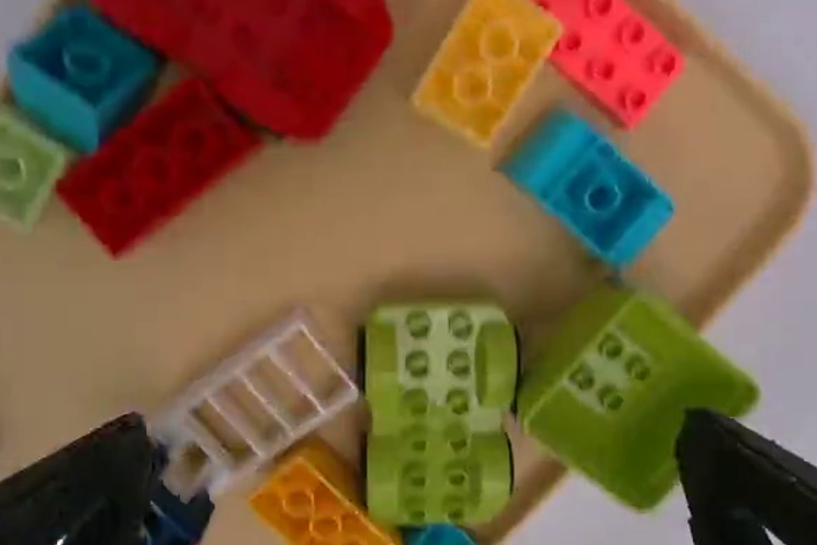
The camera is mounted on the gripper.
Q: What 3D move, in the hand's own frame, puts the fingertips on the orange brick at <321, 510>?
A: left: 0.038 m, down: 0.120 m, forward: 0.079 m
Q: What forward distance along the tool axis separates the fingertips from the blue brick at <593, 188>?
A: 0.116 m
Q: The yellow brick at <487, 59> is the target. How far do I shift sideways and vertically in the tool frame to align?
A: right: 0.024 m, up: 0.048 m
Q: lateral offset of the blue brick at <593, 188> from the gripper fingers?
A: right: 0.064 m
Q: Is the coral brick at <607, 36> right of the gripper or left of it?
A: right
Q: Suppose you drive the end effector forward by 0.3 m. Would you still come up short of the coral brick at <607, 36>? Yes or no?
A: no
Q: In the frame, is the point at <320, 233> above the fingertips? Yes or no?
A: yes
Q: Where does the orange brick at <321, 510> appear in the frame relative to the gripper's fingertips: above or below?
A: below
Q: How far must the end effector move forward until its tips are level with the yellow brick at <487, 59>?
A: 0.125 m
